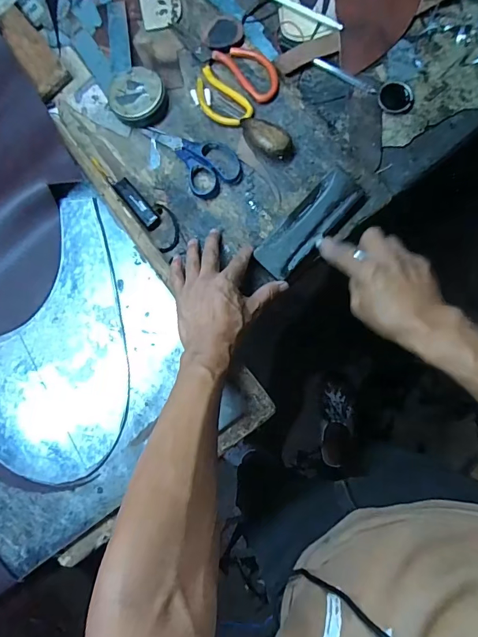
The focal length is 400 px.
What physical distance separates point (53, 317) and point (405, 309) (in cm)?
41.7

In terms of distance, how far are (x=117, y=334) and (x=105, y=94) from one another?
33.8cm

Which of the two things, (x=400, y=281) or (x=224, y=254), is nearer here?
(x=400, y=281)

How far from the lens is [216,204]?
1.725 feet

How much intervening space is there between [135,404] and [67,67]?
48.9cm

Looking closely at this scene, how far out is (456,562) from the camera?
317 mm

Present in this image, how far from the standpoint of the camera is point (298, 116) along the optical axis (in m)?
0.522

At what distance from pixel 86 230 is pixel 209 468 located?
0.351 meters

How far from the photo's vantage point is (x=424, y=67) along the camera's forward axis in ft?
1.717

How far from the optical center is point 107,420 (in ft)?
1.593

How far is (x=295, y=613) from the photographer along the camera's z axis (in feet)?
1.086

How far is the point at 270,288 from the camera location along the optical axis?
1.572ft

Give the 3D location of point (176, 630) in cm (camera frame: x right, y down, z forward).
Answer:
(-3.5, 17.4, 22.5)

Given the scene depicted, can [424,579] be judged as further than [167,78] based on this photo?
No

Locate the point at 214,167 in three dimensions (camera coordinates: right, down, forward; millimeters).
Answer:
(-32, -196, 525)

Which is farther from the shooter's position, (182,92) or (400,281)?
(182,92)

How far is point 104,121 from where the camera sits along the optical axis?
1.871 feet

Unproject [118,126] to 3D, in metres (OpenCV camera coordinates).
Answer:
(-0.168, -0.268, 0.565)

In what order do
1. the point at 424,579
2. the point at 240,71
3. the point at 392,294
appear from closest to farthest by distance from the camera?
the point at 424,579, the point at 392,294, the point at 240,71

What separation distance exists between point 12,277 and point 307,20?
0.527m

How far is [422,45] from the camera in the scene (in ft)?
1.733

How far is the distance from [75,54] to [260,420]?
575 millimetres

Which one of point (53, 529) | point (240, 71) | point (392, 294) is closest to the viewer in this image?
point (392, 294)
